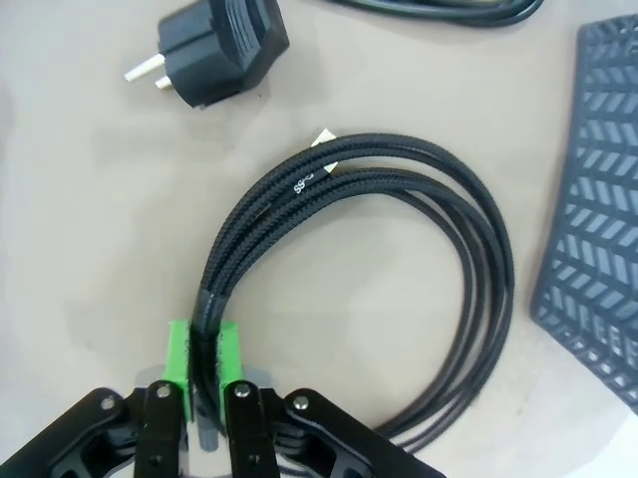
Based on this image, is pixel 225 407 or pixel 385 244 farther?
pixel 385 244

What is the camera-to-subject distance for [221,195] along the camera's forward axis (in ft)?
0.51

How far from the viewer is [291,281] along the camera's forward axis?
0.16 meters

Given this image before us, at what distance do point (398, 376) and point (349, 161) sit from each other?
0.10 metres

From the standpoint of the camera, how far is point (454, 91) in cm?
12.5

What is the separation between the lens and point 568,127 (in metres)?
0.12

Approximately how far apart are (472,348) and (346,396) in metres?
0.07

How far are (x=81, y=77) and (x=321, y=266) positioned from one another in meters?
0.17

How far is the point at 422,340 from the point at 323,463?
0.274 ft

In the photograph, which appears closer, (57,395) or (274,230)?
(274,230)

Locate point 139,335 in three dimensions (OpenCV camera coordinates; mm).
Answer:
(-101, 49, 190)

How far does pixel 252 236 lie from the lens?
0.414ft

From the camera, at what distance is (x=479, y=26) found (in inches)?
4.51

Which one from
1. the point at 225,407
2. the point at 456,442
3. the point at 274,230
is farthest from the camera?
the point at 456,442

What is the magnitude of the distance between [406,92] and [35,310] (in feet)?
0.87

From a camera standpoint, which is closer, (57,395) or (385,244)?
(385,244)

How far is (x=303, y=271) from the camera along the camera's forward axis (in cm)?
15.9

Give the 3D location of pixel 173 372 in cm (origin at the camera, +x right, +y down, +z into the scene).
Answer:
(-4.4, 3.9, 10.5)

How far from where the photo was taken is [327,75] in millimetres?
134

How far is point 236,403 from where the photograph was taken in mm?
92

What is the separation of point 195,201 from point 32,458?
0.13m

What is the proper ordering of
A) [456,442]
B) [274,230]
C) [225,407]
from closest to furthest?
[225,407]
[274,230]
[456,442]

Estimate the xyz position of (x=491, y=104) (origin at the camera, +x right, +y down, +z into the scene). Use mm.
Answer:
(70, -58, 124)
